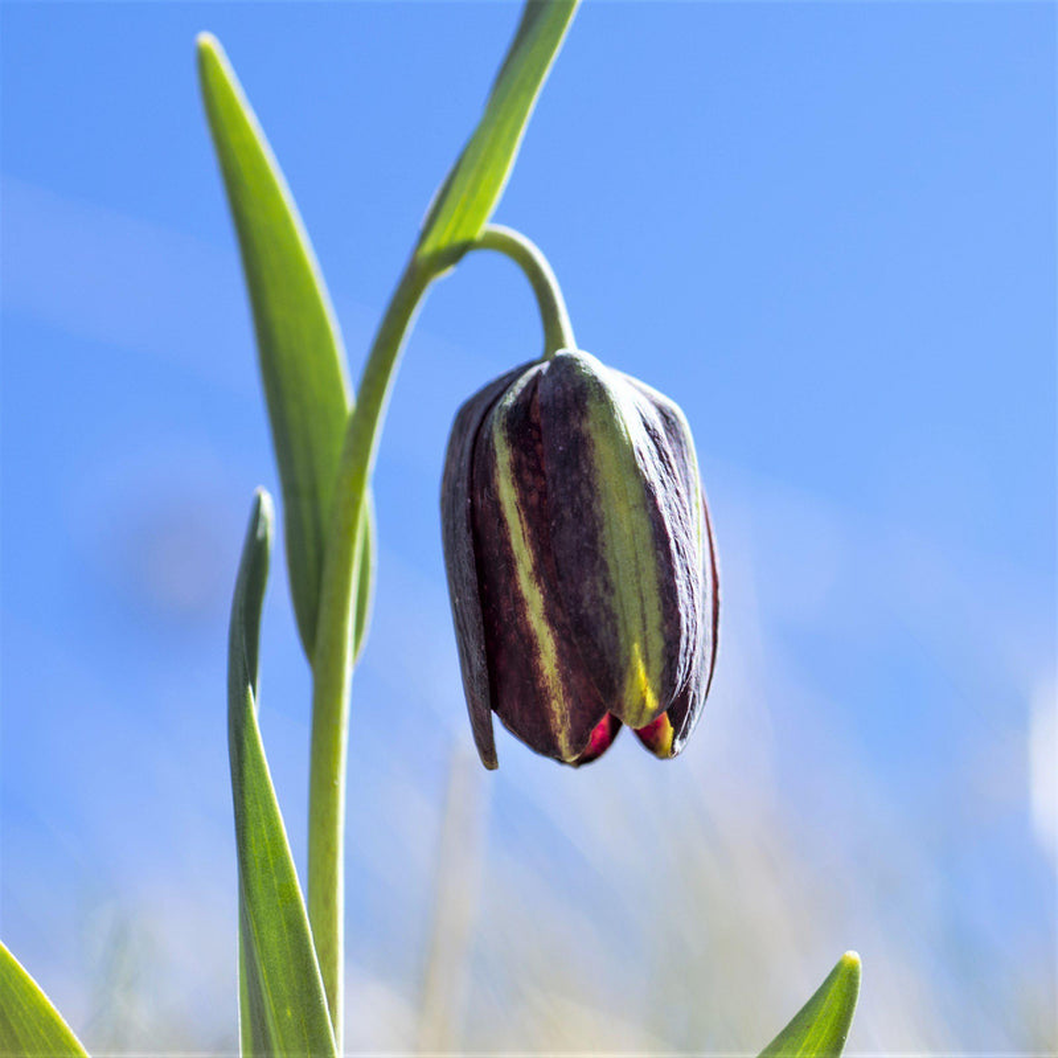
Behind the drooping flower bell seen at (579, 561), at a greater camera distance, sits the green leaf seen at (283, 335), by 3.0 centimetres.
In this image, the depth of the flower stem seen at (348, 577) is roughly 13.1 centimetres.
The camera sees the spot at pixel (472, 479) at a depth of 12.5 centimetres.
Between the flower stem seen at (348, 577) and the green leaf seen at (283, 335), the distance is 2.5 centimetres.
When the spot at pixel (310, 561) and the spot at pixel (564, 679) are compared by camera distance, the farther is the spot at pixel (310, 561).
